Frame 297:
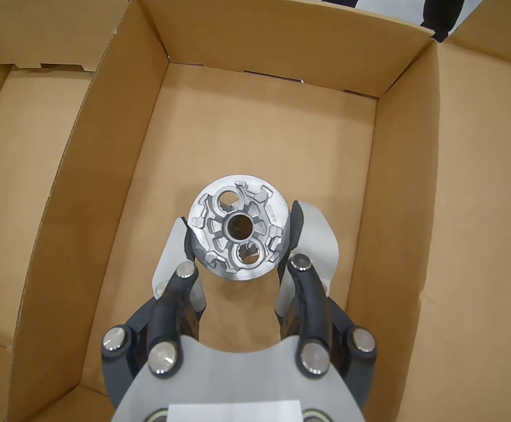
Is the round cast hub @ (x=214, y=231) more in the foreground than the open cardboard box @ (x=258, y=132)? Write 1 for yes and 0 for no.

1

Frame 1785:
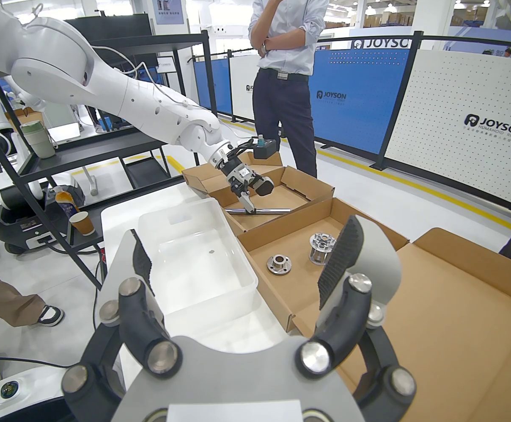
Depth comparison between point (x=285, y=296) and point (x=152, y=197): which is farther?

Point (x=152, y=197).

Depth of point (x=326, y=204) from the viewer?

58.1 cm.

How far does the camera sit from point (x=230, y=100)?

352.3 cm.

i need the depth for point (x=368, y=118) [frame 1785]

194.8 cm.

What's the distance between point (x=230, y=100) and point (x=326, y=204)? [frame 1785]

357.2 cm.

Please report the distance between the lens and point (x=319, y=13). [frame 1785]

90.0 cm.

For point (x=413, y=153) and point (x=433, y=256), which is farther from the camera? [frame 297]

Point (x=413, y=153).

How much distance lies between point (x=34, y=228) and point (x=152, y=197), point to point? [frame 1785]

116.3 cm.

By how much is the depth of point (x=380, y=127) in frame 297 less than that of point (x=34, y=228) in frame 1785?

99.3 cm.

